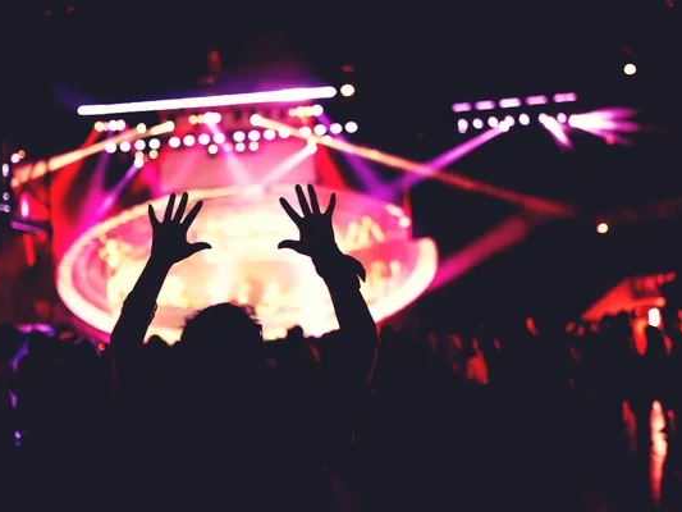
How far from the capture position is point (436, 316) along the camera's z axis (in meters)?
11.5

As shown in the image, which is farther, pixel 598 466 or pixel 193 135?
pixel 193 135

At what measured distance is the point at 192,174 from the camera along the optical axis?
436 inches

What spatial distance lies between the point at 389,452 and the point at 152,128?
205 inches

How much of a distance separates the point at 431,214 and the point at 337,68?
3008mm

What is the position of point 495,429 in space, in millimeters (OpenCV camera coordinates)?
(1581, 1771, 7532)

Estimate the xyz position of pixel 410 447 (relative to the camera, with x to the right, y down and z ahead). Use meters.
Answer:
(0.64, 1.78, 6.85)

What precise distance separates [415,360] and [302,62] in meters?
5.38

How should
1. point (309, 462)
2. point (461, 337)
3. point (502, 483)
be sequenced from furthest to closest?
1. point (461, 337)
2. point (502, 483)
3. point (309, 462)

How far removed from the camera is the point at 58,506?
500 centimetres

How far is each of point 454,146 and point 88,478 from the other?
7.90 meters

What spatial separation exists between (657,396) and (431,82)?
12.9 ft

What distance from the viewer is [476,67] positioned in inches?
323

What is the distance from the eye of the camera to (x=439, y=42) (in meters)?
8.35

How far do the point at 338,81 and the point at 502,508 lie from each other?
5.22 metres

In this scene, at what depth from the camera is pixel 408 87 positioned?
8190 millimetres

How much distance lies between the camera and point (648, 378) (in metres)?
6.75

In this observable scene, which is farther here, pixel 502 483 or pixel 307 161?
pixel 307 161

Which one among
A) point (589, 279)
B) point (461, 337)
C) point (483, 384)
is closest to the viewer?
point (483, 384)

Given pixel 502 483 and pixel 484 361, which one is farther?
pixel 484 361

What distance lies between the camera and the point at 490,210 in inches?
464

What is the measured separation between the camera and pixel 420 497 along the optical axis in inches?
201

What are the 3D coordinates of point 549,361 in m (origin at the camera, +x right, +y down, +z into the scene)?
(2.05, 1.04, 7.28)
